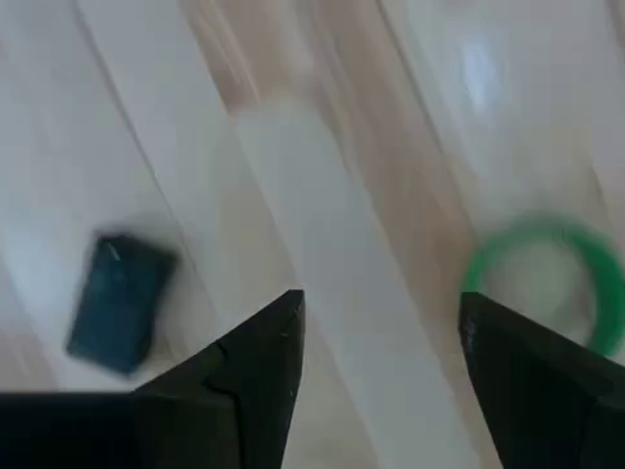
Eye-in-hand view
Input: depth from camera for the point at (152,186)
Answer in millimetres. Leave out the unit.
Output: 201
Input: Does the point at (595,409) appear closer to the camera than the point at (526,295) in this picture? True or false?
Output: true
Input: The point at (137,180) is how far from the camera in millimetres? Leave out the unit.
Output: 202
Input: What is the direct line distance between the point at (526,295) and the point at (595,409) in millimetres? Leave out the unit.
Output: 130
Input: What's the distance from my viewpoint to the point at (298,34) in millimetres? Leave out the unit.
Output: 180
